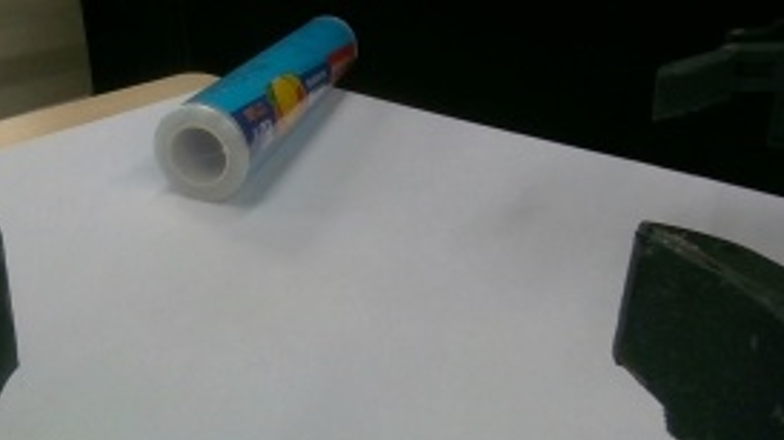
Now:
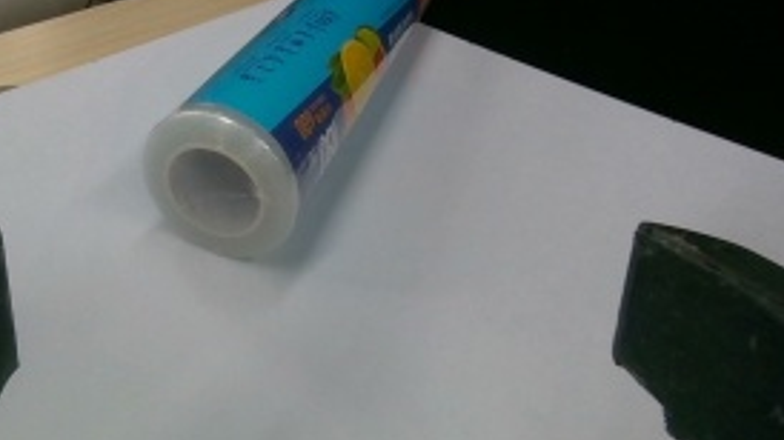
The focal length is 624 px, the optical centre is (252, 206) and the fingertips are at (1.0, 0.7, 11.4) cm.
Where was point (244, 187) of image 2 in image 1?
[216, 148]
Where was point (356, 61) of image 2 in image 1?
[284, 91]
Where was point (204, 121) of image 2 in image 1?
[193, 110]
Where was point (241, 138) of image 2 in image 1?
[215, 118]
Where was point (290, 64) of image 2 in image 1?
[240, 85]
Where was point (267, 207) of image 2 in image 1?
[230, 159]
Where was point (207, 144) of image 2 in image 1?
[195, 123]
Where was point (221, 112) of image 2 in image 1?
[201, 104]
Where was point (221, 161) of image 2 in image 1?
[203, 134]
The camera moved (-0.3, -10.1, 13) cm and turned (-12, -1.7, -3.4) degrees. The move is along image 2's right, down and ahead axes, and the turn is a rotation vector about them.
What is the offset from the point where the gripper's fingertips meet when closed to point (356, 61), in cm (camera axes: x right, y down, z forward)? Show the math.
In image 1: (284, 91)
Lens distortion: small
Without the rotation = (284, 91) rotated by (12, 1.7, 3.4) degrees = (317, -49)
Parallax in y = -49 − 61 = -110 px
Pixels from centre = -49 − 206 = -255 px
Depth = (focal length × move down − pixels from centre × move ahead) ÷ parallax = (624 × (-10.1) − (-255) × 13) ÷ (-110) = (-6302.4 − (-3315)) ÷ (-110) = -2987.4 ÷ (-110) = 27.2 cm
Right of the camera = (x − centre x) × depth ÷ focal length = (356 − 252) × 27.2 ÷ 624 = 4.5 cm
Down from the camera = (y − centre y) × depth ÷ focal length = (61 − 206) × 27.2 ÷ 624 = -6.3 cm
From the fingertips = (right, down, depth) − fingertips = (4.5, -6.3, 27.2) − (1.0, 0.7, 11.4) = (3.5, -7.0, 15.8) cm
Between the fingers? no
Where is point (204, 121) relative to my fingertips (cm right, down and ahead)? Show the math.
In image 1: (193, 110)
Lens distortion: small
Without the rotation = (193, 110) rotated by (12, 1.7, 3.4) degrees = (219, -33)
Parallax in y = -33 − 121 = -154 px
Pixels from centre = -33 − 206 = -239 px
Depth = (focal length × move down − pixels from centre × move ahead) ÷ parallax = (624 × (-10.1) − (-239) × 13) ÷ (-154) = (-6302.4 − (-3107)) ÷ (-154) = -3195.4 ÷ (-154) = 20.7 cm
Right of the camera = (x − centre x) × depth ÷ focal length = (204 − 252) × 20.7 ÷ 624 = -1.6 cm
Down from the camera = (y − centre y) × depth ÷ focal length = (121 − 206) × 20.7 ÷ 624 = -2.8 cm
From the fingertips = (right, down, depth) − fingertips = (-1.6, -2.8, 20.7) − (1.0, 0.7, 11.4) = (-2.6, -3.5, 9.3) cm
Between the fingers? no
